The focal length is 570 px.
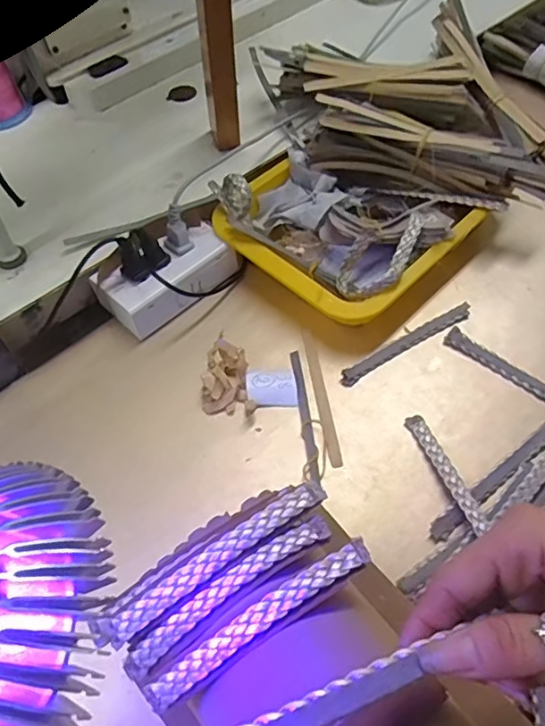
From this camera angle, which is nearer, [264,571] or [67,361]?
[264,571]

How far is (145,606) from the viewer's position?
28.1cm

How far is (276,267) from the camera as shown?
1.643 ft

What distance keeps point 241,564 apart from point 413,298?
0.306 meters

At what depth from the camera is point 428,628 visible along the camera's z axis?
232 mm

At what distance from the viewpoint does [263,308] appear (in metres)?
0.530

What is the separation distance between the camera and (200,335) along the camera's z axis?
20.19 inches

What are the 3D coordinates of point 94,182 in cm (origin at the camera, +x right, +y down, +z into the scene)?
(-18.6, -18.8, 58.9)

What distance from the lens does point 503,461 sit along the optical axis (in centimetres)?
43.2

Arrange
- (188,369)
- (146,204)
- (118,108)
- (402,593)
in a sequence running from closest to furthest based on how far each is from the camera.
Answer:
(402,593) → (188,369) → (146,204) → (118,108)

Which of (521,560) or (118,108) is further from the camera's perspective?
(118,108)

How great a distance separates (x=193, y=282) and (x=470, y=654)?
0.382 meters

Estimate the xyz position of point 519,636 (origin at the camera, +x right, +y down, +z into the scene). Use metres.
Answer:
(0.090, 0.100, 0.210)

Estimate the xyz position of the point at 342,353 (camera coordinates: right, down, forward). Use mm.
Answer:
(61, -9, 496)

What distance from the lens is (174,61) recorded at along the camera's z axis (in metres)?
0.685

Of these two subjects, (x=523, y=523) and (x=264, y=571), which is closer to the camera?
(x=523, y=523)

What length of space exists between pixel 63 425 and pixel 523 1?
813mm

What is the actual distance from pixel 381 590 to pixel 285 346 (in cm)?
21.6

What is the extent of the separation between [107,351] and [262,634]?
0.307 meters

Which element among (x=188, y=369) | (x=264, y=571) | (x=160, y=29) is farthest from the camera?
(x=160, y=29)

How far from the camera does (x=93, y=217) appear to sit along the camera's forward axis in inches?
21.94

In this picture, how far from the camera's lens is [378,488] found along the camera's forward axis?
426mm

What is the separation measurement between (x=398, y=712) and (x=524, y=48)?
2.327 feet
